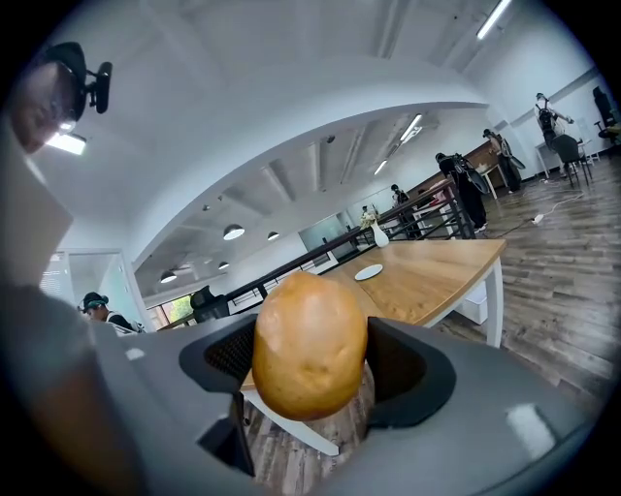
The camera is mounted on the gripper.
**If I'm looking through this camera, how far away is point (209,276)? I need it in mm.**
Roughly 5534 millimeters

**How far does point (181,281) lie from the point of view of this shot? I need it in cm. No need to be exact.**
Roughly 423 centimeters

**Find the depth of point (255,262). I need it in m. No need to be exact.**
Roughly 7.04 meters

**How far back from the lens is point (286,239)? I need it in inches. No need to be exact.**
Roughly 282 inches

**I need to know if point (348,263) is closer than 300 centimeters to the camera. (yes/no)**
Yes

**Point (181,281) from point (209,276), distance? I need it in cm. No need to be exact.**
Roughly 133 centimeters

